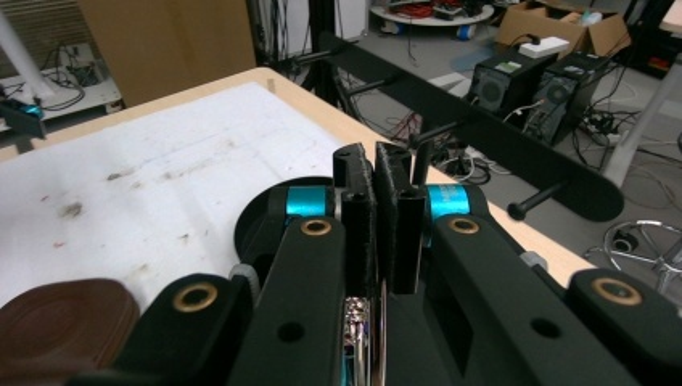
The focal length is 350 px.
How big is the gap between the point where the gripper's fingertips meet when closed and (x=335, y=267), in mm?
50

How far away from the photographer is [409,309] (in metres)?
0.32

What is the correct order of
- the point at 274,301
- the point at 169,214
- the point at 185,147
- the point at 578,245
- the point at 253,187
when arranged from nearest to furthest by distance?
the point at 274,301, the point at 169,214, the point at 253,187, the point at 185,147, the point at 578,245

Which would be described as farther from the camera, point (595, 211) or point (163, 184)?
point (163, 184)

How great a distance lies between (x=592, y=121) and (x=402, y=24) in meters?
1.60

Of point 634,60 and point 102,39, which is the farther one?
point 634,60

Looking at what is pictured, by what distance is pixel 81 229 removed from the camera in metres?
0.39

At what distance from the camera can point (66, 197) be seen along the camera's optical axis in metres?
0.43

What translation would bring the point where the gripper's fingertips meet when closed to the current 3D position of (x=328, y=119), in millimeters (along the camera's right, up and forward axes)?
(-28, 127, 470)

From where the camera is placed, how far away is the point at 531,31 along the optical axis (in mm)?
2163

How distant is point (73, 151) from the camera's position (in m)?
0.51

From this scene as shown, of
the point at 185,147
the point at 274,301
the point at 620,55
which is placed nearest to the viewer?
the point at 274,301

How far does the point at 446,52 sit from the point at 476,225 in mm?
2666

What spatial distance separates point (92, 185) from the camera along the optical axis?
0.45 m

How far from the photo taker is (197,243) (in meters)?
0.38

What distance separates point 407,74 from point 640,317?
0.21m

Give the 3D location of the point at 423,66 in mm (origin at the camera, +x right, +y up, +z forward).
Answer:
(537, 812, 2253)

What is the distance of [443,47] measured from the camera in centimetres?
249.9

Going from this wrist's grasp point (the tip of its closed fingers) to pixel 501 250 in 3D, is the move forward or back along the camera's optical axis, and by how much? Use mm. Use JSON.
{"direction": "back", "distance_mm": 45}

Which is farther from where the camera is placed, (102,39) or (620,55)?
(620,55)

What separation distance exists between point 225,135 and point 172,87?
1.57 meters

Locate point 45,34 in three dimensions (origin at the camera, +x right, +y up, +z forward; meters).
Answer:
(-1.687, 0.904, 1.988)

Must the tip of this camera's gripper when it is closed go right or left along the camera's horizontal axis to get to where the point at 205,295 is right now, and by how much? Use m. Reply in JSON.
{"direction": "left", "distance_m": 0.032}

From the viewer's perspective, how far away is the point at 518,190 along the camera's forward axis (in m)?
1.40

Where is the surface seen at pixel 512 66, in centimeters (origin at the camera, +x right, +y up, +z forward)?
(69.5, 50.9, 140.8)

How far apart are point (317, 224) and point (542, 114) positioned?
1.72m

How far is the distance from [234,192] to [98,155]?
22.9 cm
